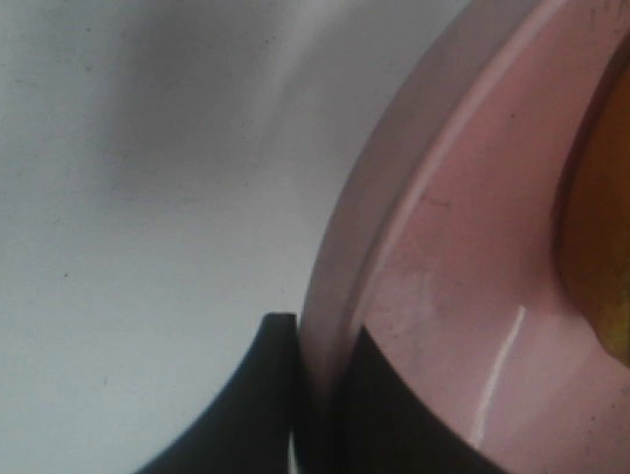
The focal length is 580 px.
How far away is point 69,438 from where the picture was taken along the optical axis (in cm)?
18.6

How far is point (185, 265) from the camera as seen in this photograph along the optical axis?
18.6cm

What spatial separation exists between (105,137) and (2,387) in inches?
3.05

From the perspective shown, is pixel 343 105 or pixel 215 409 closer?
pixel 215 409

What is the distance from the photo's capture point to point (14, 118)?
149 mm

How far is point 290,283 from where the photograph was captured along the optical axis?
0.685 ft

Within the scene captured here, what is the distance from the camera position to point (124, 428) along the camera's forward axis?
194mm

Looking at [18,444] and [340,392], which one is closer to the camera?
[340,392]

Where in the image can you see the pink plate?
[447,214]

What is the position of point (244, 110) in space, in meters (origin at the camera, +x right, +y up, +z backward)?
(-0.022, 0.039, -0.179)

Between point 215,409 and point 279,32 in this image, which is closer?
point 215,409

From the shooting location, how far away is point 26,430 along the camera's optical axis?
178 millimetres

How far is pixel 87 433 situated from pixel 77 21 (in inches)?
4.87

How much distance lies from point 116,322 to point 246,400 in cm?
11.0

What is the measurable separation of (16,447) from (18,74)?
0.109 meters

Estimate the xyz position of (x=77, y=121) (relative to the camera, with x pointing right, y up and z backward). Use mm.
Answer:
(-64, 31, -156)

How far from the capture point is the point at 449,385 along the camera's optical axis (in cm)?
13.0

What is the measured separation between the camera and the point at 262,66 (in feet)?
0.580
